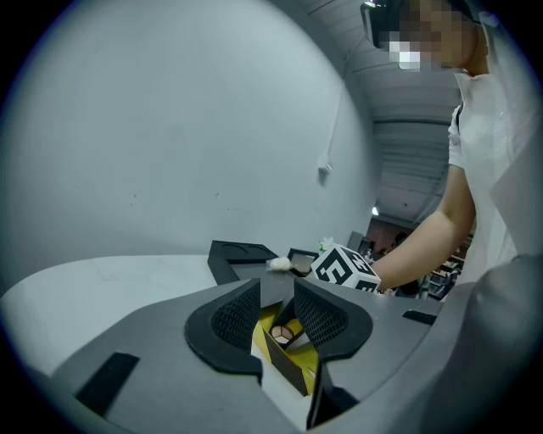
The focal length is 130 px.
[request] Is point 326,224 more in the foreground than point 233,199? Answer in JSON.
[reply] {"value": false}
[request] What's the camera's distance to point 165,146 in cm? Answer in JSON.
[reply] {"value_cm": 26.9}
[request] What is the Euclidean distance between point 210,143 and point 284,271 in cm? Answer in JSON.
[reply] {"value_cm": 45.3}
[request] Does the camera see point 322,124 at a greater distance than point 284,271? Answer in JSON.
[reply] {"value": true}
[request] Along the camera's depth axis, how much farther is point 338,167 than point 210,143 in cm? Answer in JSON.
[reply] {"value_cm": 49.8}
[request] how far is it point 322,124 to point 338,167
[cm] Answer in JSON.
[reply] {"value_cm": 33.3}
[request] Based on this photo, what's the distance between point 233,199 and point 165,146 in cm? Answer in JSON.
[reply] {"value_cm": 27.7}
